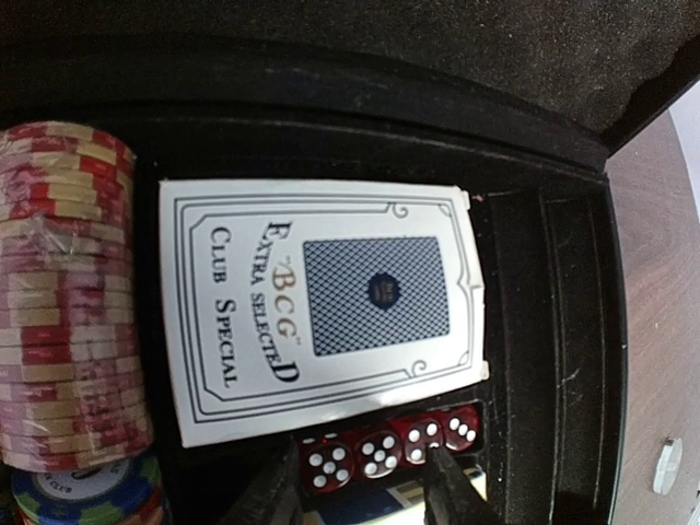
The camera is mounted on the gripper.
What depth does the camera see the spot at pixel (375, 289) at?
It's 9.5 centimetres away.
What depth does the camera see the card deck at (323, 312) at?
It's 8.9 centimetres away.
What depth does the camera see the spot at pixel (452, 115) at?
It's 10.4 centimetres away.
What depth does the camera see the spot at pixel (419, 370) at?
It's 9.8 centimetres away.
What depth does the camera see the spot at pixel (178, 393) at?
It's 7.5 centimetres away.
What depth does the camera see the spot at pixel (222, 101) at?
It's 7.6 centimetres away.
